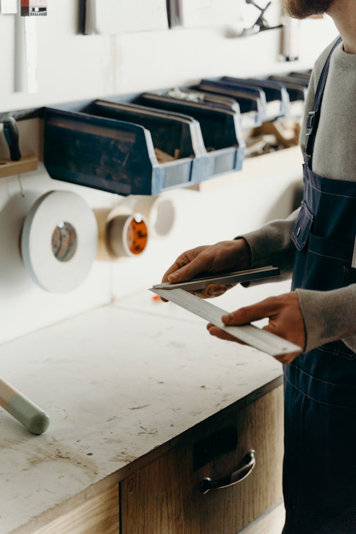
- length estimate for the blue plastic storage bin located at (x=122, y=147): 0.4 m
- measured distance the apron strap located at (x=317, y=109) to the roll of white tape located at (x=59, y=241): 0.7 m
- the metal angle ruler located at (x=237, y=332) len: 0.3 m
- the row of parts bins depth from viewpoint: 2.5 m
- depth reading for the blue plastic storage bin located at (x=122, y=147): 2.3 m
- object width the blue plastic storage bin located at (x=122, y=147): 0.2 m
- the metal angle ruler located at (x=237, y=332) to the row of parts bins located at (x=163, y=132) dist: 0.8 m
